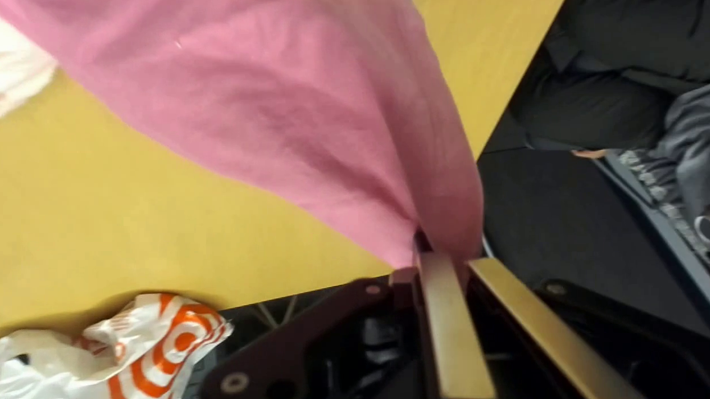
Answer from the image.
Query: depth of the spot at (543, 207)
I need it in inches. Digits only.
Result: 81
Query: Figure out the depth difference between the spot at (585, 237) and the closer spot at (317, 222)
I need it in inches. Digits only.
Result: 50
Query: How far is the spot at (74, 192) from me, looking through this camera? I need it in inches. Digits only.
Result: 20
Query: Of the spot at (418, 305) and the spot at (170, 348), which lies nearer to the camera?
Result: spot at (418, 305)
